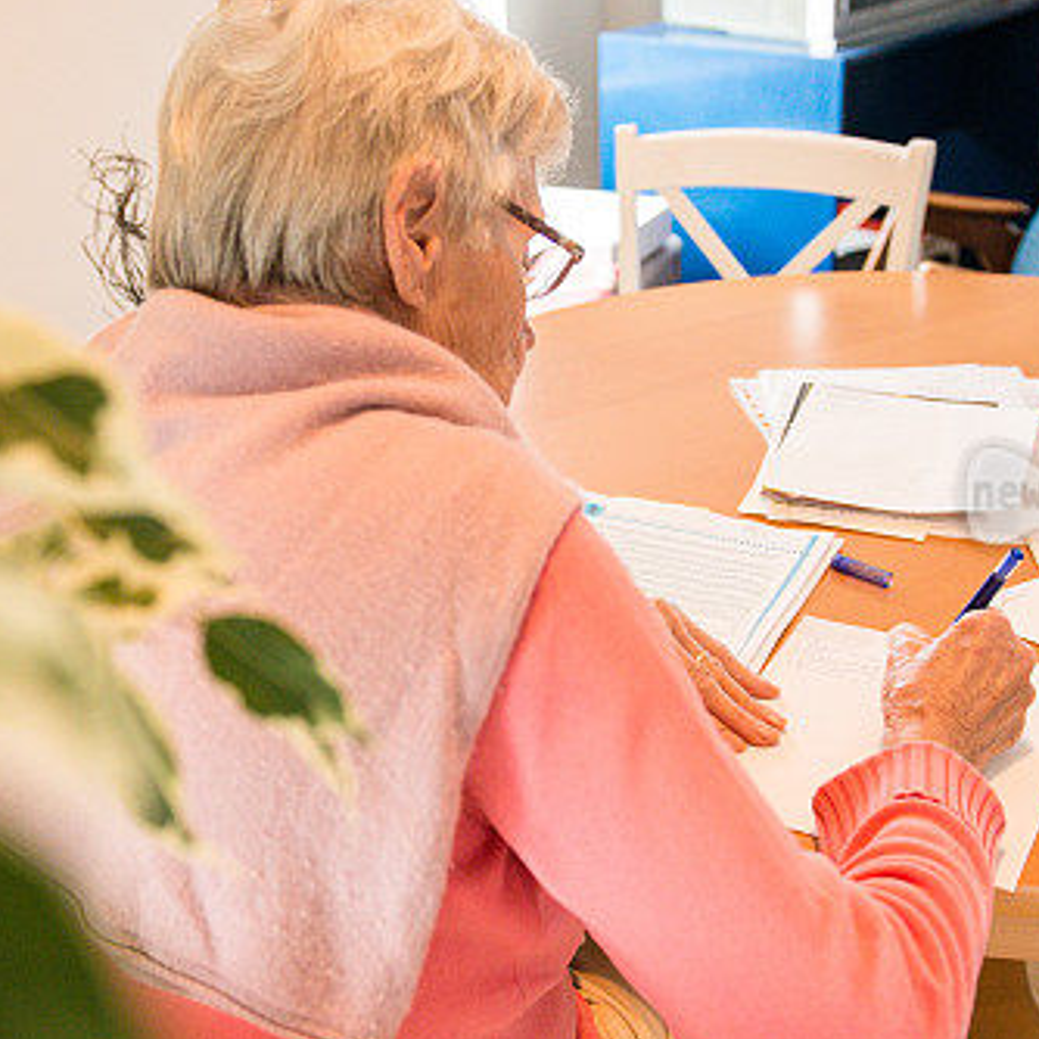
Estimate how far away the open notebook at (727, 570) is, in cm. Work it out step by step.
Edge pixels: (586, 494), (789, 627)
Actual size ≈ 19.7 cm
Size in the image = √((789 − 586)² + (627 − 494)²) = 243 px
Focal length ≈ 1660 px
Depth = focal length × actual size ÷ size in the image = 1660 × 19.7 ÷ 243 = 134.6 cm
